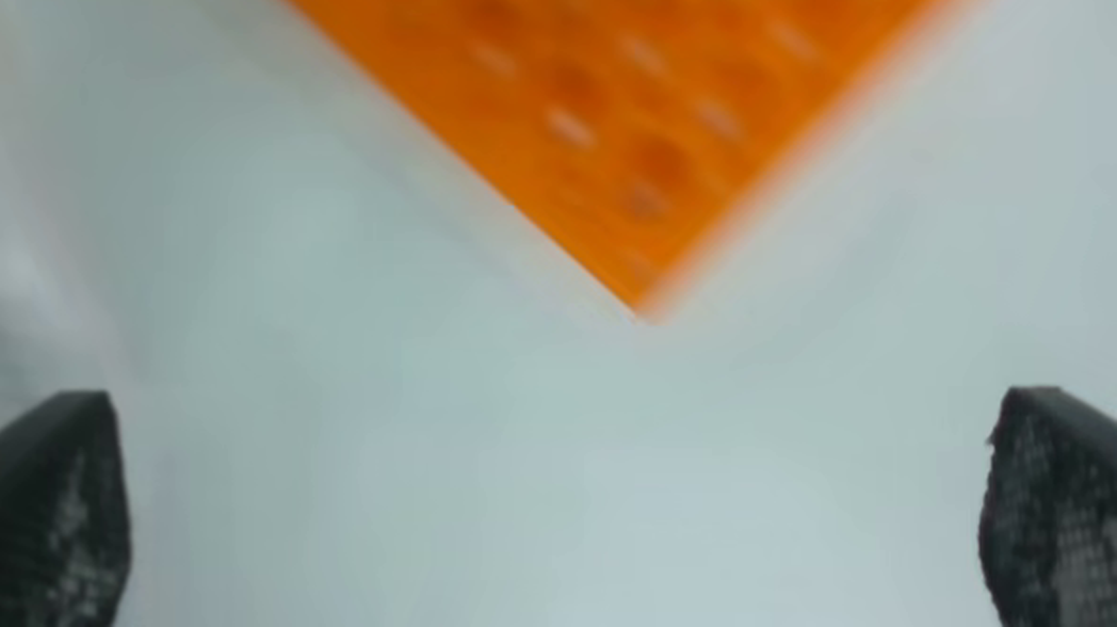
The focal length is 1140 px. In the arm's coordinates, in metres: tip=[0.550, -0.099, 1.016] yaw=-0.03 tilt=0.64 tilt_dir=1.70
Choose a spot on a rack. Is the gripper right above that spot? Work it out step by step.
Rack: pixel (611, 6)
Spot straight below the gripper: (592, 452)
Gap right in the image ≈ 0.008 m
Gap up in the image ≈ 0.132 m
Image right, in the arm's axes = (cos(yaw), sin(yaw)) = (cos(-0.03), sin(-0.03)) = (1.000, -0.030)
Image up, in the arm's axes = (-sin(yaw), cos(yaw)) = (0.030, 1.000)
Move = gap right * image right + gap up * image up = 0.008 * (1.000, -0.030) + 0.132 * (0.030, 1.000) = (0.012, 0.132) m
Goal = tip + move = (0.550, -0.099) + (0.012, 0.132) = (0.562, 0.033) m
Distance to move = sqrt(0.012^2 + 0.132^2) = 0.133 m
Lined up (within 0.02 m)? 0.133 >= 0.02, so no
